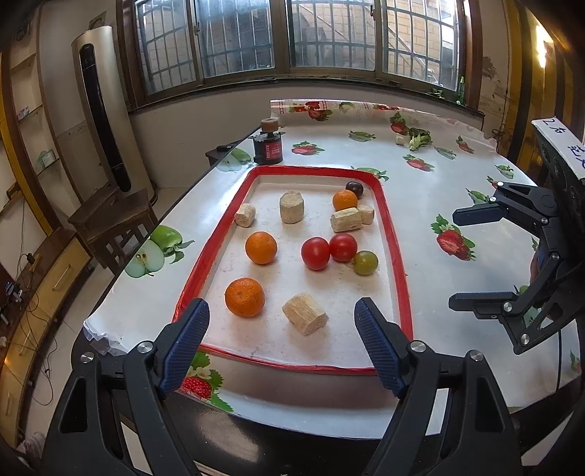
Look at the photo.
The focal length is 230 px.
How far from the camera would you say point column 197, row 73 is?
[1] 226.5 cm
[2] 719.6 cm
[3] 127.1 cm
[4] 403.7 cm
[3] 127.1 cm
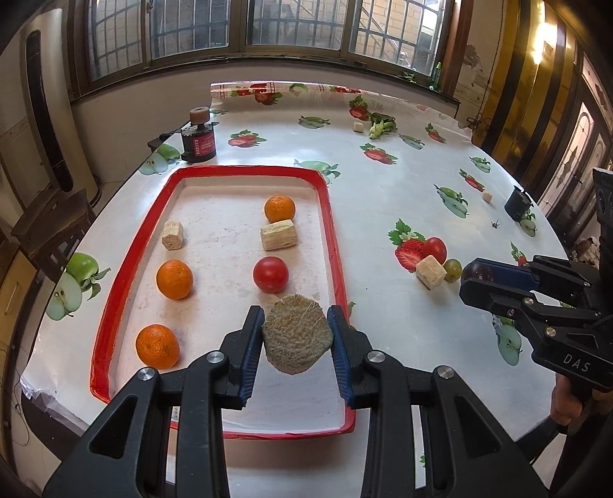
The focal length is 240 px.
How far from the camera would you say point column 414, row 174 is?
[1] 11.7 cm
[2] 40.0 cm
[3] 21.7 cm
[2] 40.0 cm
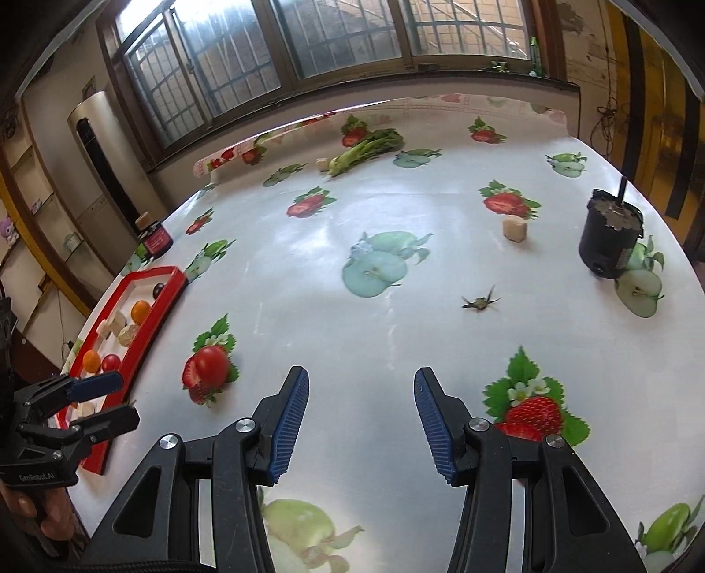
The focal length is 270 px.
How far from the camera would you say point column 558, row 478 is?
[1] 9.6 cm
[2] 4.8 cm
[2] 4.8 cm
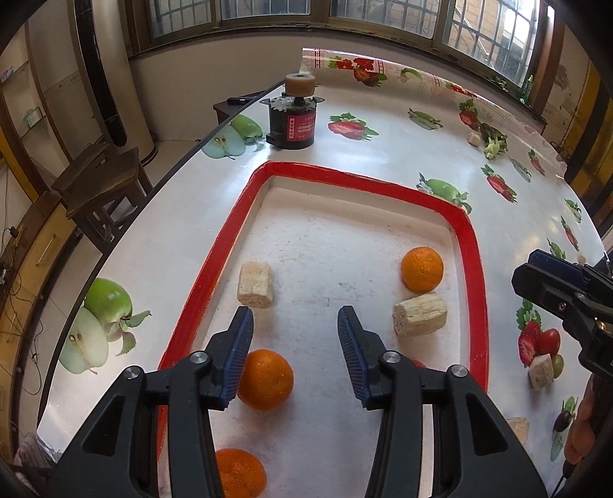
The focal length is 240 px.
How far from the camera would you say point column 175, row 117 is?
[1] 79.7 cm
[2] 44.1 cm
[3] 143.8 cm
[3] 143.8 cm
